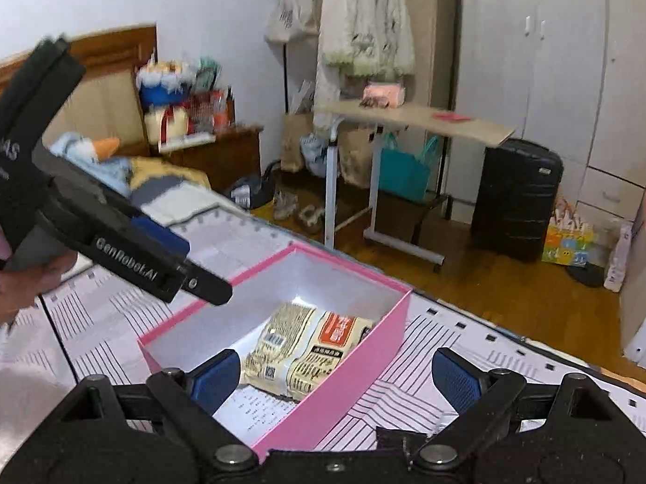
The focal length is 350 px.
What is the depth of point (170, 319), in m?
0.381
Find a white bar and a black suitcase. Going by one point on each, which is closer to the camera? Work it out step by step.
White bar: pixel (369, 233), depth ≈ 152.1 cm
Black suitcase: pixel (522, 176), depth ≈ 128.6 cm
Depths: 128.6 < 152.1
Answer: black suitcase
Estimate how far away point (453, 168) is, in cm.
163.1
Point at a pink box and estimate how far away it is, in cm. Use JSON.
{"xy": [305, 273], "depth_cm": 54.8}
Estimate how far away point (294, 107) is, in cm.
185.6
